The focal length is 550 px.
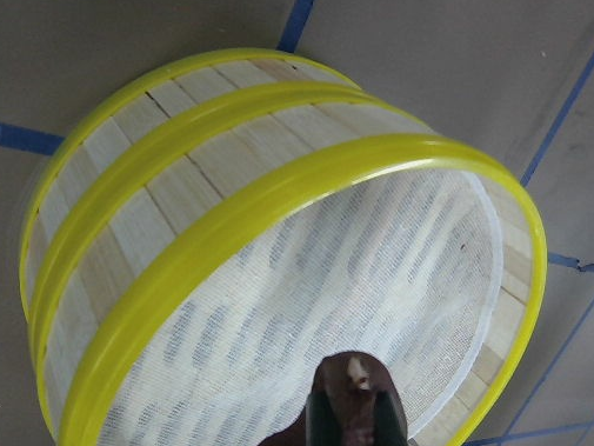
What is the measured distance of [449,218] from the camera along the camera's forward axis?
0.252m

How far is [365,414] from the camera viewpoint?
0.468ft

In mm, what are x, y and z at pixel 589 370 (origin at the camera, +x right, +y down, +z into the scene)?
(372, 187, 683)

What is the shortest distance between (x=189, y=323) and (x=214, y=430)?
0.067 metres

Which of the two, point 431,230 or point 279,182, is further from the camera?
point 431,230

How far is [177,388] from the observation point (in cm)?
22.2

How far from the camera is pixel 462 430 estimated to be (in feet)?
0.962

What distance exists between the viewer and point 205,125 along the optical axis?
19.5cm

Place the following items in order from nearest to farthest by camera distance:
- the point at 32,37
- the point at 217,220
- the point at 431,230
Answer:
the point at 217,220 → the point at 32,37 → the point at 431,230

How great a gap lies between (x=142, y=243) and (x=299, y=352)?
0.109m

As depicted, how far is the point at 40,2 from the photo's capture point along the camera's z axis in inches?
8.46

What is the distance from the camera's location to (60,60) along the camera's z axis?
228 millimetres

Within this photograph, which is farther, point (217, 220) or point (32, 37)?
point (32, 37)

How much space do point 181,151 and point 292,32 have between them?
0.114m

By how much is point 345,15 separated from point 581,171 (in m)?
0.284

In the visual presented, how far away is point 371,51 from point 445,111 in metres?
0.076

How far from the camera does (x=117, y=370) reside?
0.162 metres

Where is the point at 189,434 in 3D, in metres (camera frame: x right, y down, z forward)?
(-0.047, 0.093, 0.240)

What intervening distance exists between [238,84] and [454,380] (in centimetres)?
19.7

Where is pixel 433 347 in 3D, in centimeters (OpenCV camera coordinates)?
(7.4, 6.8, 29.5)

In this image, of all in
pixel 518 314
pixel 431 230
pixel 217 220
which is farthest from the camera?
pixel 518 314

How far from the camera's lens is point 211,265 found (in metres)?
0.159

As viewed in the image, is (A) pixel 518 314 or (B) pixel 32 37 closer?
(B) pixel 32 37
